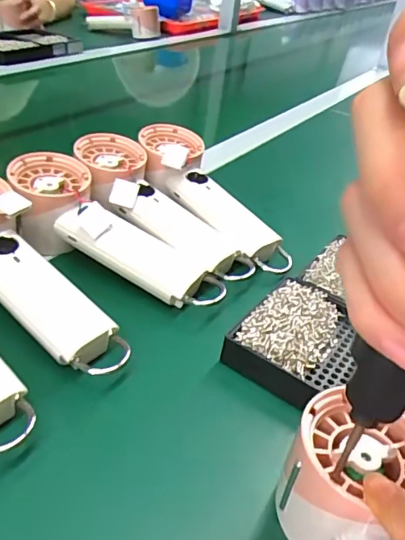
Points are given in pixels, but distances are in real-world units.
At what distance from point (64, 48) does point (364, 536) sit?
3.128 ft

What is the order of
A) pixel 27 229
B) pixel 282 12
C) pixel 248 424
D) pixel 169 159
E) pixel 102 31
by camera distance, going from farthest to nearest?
1. pixel 282 12
2. pixel 102 31
3. pixel 169 159
4. pixel 27 229
5. pixel 248 424

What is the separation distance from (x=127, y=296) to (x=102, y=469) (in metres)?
0.13

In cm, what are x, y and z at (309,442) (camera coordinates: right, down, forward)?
(4.8, 7.8, 22.1)

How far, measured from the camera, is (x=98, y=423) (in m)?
0.28

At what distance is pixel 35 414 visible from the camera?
0.26 m

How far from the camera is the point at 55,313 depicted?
30.6 centimetres

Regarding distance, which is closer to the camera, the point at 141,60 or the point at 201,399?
the point at 201,399

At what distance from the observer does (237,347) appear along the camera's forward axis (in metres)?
0.31

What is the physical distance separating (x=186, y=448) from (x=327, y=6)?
2.05 meters

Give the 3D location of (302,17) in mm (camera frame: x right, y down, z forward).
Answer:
(365, -918, 1745)

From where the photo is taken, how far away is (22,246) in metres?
0.34

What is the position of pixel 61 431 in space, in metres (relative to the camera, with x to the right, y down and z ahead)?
(-0.077, 0.088, 0.267)

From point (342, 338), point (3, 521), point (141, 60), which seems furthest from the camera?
point (141, 60)

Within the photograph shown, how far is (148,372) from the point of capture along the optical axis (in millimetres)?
307

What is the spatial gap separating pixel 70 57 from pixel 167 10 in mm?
453

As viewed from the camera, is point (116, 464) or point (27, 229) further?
point (27, 229)

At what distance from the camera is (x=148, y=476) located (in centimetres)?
26.7

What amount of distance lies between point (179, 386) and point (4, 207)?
0.17 metres

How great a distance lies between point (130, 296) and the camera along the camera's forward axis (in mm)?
357

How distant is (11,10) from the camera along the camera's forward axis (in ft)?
3.24

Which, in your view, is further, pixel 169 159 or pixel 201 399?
pixel 169 159

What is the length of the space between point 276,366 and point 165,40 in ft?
3.53
